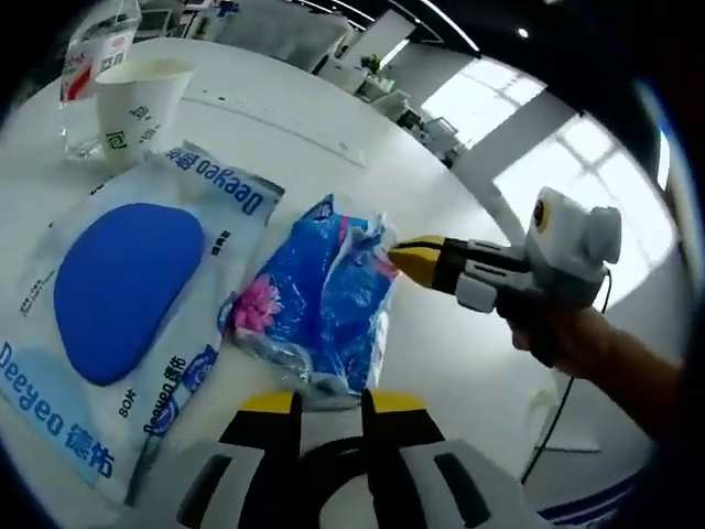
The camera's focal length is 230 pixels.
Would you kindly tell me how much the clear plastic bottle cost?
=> Sorry, the photo can't tell me that.
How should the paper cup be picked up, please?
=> Please grip it gently around its sides and keep it upright, so it isn't crushed and nothing inside can spill.
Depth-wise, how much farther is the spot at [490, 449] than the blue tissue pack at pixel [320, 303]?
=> 5.5 centimeters
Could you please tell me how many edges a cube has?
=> A cube has twelve edges.
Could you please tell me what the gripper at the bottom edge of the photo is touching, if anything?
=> The shiny blue plastic pack.
